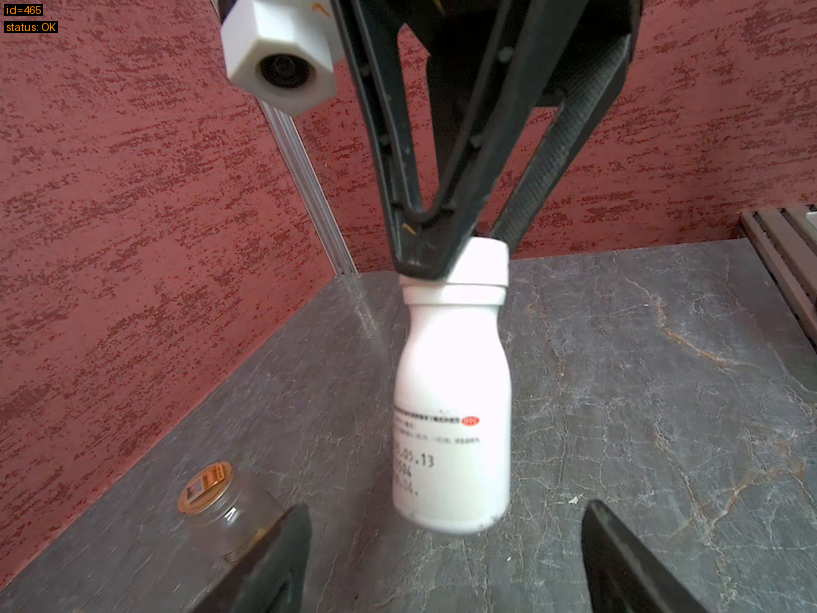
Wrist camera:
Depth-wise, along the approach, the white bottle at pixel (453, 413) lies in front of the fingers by 10 mm.
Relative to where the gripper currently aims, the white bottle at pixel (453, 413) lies 3 mm right and 26 mm up.
